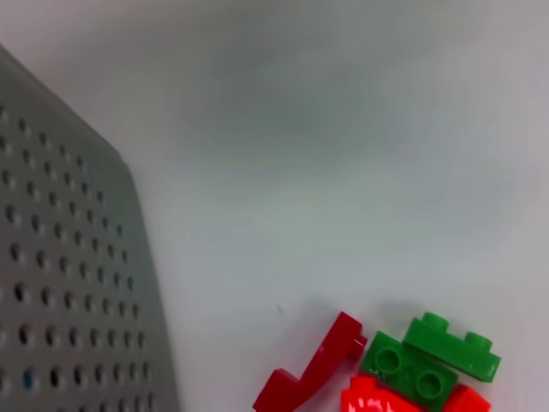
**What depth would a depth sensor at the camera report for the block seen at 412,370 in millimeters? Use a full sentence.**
The depth at the block seen at 412,370 is 185 millimetres.

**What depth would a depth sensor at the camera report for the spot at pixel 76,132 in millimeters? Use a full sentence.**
The depth at the spot at pixel 76,132 is 186 millimetres.

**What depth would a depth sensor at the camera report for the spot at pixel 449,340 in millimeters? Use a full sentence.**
The depth at the spot at pixel 449,340 is 181 millimetres.

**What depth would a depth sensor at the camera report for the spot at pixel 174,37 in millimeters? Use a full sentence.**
The depth at the spot at pixel 174,37 is 255 millimetres.

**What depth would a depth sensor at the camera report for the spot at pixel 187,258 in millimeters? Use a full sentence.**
The depth at the spot at pixel 187,258 is 225 millimetres.

